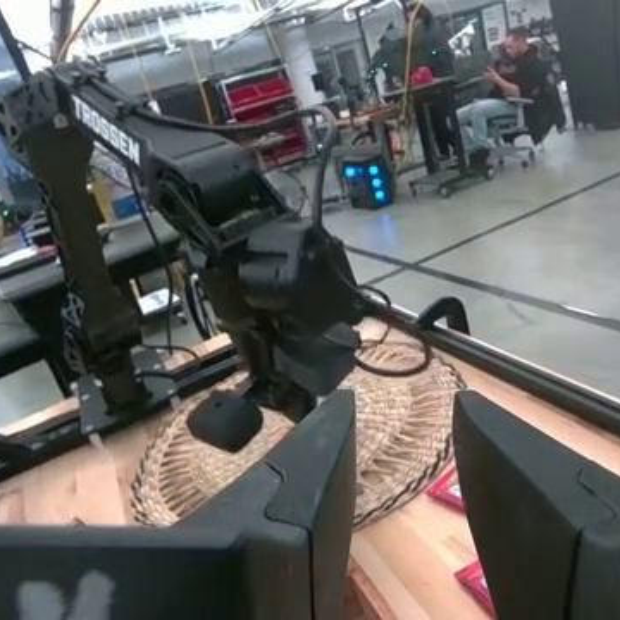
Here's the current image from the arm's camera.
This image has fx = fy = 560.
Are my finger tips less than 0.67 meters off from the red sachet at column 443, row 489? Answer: yes
